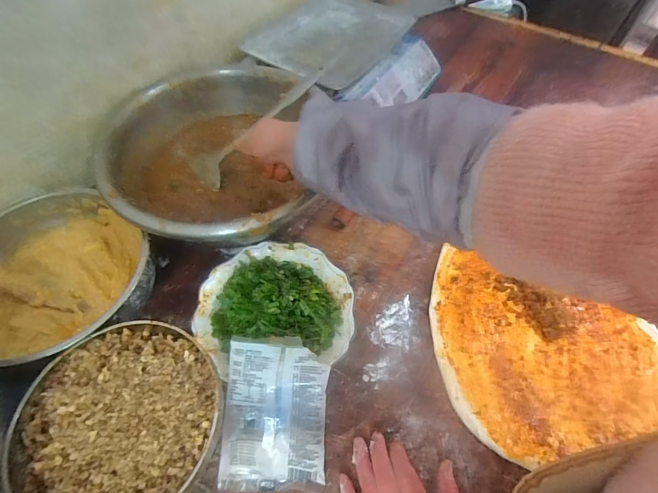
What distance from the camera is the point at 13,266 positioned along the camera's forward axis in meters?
0.418

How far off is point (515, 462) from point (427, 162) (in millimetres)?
347

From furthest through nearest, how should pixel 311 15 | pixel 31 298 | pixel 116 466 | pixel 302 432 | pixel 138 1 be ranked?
1. pixel 311 15
2. pixel 138 1
3. pixel 31 298
4. pixel 302 432
5. pixel 116 466

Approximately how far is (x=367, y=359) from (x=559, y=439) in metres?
0.227

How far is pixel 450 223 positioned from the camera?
25.8cm

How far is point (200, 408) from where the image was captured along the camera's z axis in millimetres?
342

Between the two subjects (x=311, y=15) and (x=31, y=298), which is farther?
(x=311, y=15)

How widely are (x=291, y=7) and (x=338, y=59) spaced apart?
197mm

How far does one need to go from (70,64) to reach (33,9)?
0.065 meters

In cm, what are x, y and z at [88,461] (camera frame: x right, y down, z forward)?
(-20.7, 18.4, 30.1)

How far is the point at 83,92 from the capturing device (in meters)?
0.453

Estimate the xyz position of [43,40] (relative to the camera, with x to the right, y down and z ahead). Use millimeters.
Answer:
(-318, -229, 391)

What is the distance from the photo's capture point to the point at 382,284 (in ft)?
1.647

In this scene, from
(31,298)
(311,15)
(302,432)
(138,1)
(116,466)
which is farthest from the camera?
(311,15)

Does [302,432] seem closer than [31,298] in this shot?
Yes

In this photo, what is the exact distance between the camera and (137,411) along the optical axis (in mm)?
317

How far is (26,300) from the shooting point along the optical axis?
413mm

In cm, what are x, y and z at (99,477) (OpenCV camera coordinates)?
(-19.8, 19.9, 30.2)

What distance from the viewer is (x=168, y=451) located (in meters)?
0.317

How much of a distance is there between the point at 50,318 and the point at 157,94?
0.343 m

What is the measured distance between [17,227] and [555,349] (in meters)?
0.701

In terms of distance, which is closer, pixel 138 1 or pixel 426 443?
pixel 426 443

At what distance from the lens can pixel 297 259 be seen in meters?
0.490
